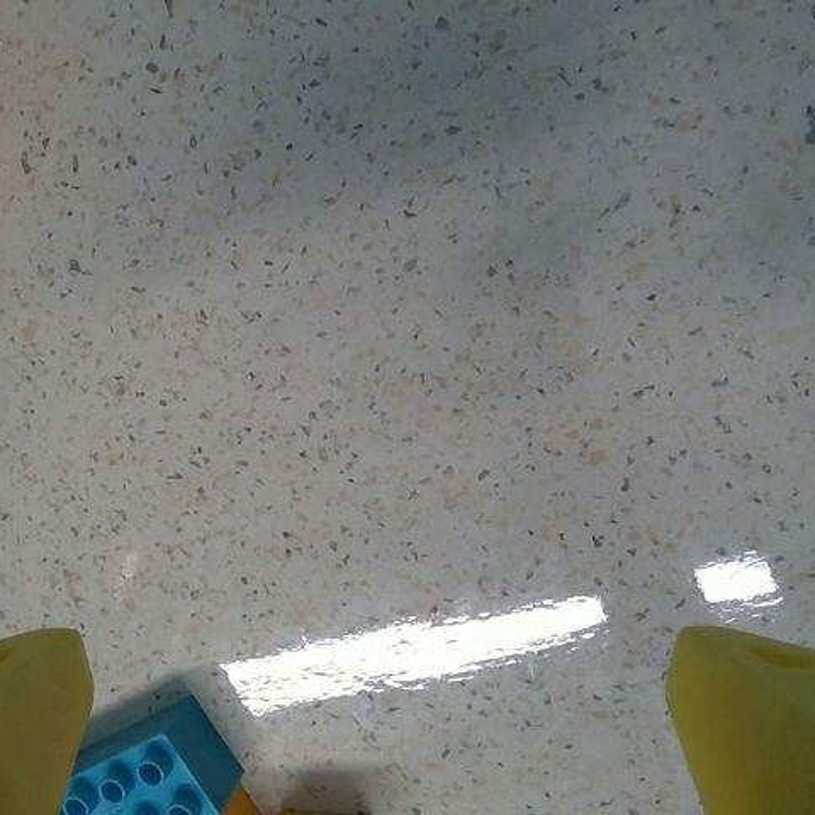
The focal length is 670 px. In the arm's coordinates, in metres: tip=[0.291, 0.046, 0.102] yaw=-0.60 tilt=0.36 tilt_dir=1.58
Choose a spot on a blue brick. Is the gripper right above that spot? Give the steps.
Blue brick: at (167, 764)
Spot straight below the gripper: (445, 484)
Gap right in the picture ≈ -0.080 m
Gap up in the picture ≈ -0.086 m
Picture right, in the arm's axes = (cos(yaw), sin(yaw)) = (cos(-0.60), sin(-0.60)) = (0.825, -0.565)
Picture up, in the arm's axes = (-sin(yaw), cos(yaw)) = (0.565, 0.825)
Move = gap right × picture right + gap up × picture up = -0.080 × (0.825, -0.565) + (-0.086) × (0.565, 0.825) = (-0.115, -0.026) m
New position = tip + move = (0.291, 0.046) + (-0.115, -0.026) = (0.176, 0.020) m
Distance to move = √((-0.115)² + (-0.026)²) = 0.118 m
Lined up (within 0.02 m)? 0.118 ≥ 0.02, so no
